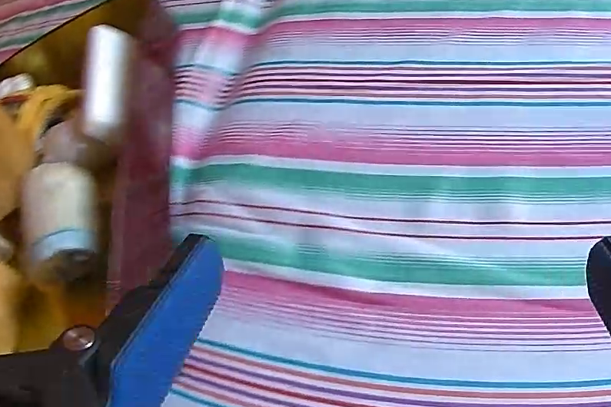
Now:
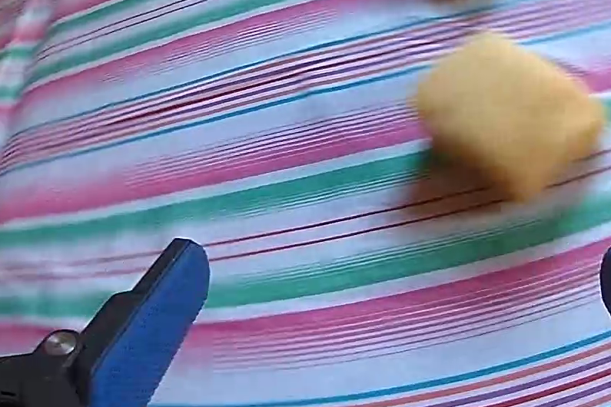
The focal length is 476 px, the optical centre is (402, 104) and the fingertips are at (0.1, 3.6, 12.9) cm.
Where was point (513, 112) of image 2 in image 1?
out of view
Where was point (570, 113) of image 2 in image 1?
out of view
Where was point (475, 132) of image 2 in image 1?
out of view
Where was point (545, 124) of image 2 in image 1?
out of view
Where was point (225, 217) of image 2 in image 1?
[564, 199]
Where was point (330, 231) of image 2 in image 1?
out of view
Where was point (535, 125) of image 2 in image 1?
out of view
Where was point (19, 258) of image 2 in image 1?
[266, 198]
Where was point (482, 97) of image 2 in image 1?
out of view
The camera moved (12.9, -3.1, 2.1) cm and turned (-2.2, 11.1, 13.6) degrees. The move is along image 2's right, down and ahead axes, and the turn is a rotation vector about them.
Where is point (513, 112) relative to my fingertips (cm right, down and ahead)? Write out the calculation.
Match in image 1: out of view, so can't triangulate
Depth by eye: about 18.6 cm
Right of the camera = (x - centre x) * depth / focal length = (513 - 402) * 18.6 / 476 = 4.3 cm
Down from the camera = (y - centre y) * depth / focal length = (112 - 104) * 18.6 / 476 = 0.3 cm
Offset = (right, down, depth) - fingertips = (4.3, 0.3, 18.6) - (0.1, 3.6, 12.9) = (4.2, -3.3, 5.7) cm
Between the fingers? no
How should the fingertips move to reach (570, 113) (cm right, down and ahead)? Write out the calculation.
Match in image 1: out of view, so can't triangulate
Depth by eye: about 18.2 cm
Right of the camera: about 6.7 cm
Down from the camera: about 0.3 cm
Offset = (right, down, depth) - fingertips = (6.7, 0.3, 18.2) - (0.1, 3.6, 12.9) = (6.6, -3.3, 5.3) cm
Between the fingers? no
